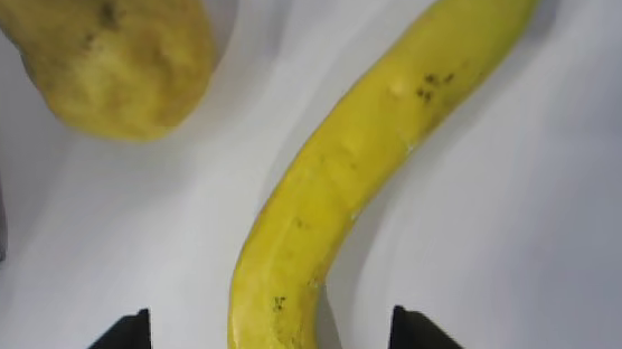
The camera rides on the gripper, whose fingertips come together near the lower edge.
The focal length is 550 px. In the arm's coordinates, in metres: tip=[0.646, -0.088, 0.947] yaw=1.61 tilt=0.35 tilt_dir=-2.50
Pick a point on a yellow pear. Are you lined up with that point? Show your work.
Yellow pear: pixel (119, 55)
Spot straight below the gripper: (310, 267)
Gap right in the picture ~ -0.059 m
Gap up in the picture ~ 0.073 m
Picture right, in the arm's axes = (cos(yaw), sin(yaw)) = (cos(1.61), sin(1.61)) = (-0.039, 0.999)
Picture up, in the arm's axes = (-sin(yaw), cos(yaw)) = (-0.999, -0.039)
Move = gap right * picture right + gap up * picture up = -0.059 * (-0.039, 0.999) + 0.073 * (-0.999, -0.039) = (-0.071, -0.062) m
New position = tip + move = (0.646, -0.088) + (-0.071, -0.062) = (0.575, -0.150) m
Distance to move = sqrt((-0.071)**2 + (-0.062)**2) = 0.094 m
Lined up (within 0.02 m)? 0.094 >= 0.02, so no
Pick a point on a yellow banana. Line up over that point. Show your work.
Yellow banana: pixel (464, 34)
Spot straight below the gripper: (310, 267)
Gap right in the picture ~ 0.053 m
Gap up in the picture ~ 0.083 m
Picture right, in the arm's axes = (cos(yaw), sin(yaw)) = (cos(1.61), sin(1.61)) = (-0.039, 0.999)
Picture up, in the arm's axes = (-sin(yaw), cos(yaw)) = (-0.999, -0.039)
Move = gap right * picture right + gap up * picture up = 0.053 * (-0.039, 0.999) + 0.083 * (-0.999, -0.039) = (-0.085, 0.050) m
New position = tip + move = (0.646, -0.088) + (-0.085, 0.050) = (0.561, -0.038) m
Distance to move = sqrt((-0.085)**2 + 0.050**2) = 0.099 m
Lined up already (within 0.02 m)? 0.099 >= 0.02, so no
